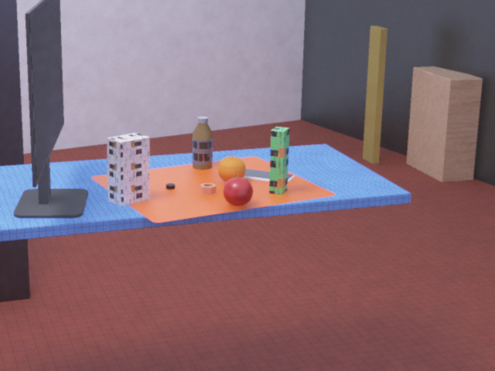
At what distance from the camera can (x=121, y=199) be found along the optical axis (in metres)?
2.445

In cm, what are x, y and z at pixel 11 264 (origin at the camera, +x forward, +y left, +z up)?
(370.5, 91.2, -30.6)

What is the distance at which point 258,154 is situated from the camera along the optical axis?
2.976 metres

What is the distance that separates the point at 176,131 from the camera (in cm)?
640.9

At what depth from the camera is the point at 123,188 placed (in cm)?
244.1

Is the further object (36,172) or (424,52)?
(424,52)

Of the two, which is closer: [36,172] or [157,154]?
[36,172]

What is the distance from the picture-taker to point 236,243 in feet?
14.521

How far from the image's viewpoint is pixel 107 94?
19.896ft

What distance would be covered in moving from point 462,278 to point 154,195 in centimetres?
195.5

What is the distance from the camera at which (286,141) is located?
255.6cm

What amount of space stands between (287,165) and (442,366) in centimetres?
113.2

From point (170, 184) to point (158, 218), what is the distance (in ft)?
0.842

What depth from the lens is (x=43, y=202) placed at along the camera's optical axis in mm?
2422

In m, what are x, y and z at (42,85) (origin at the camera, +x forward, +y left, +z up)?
(2.220, 0.475, 0.232)

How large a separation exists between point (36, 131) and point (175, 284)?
190.7 cm

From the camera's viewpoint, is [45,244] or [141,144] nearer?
[141,144]
